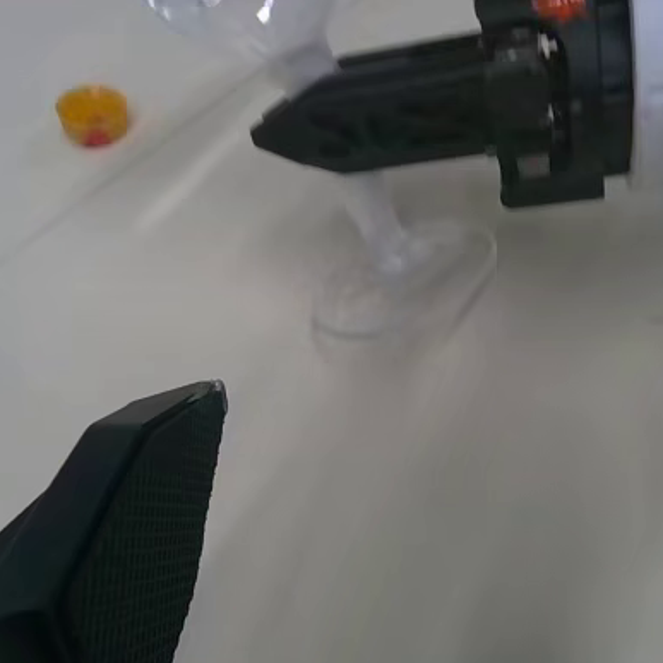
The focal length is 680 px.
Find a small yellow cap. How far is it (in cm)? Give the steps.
Location: (91, 112)
Endpoints: (59, 116), (129, 116)
Span in the image = 129 - 59 = 70 px
Actual span ≈ 2.9 cm
Depth = focal length * actual span / span in the image = 680 * 2.9 / 70 = 28.2 cm
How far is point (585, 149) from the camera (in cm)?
16.6
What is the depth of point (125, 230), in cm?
26.9
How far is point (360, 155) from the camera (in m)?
0.183
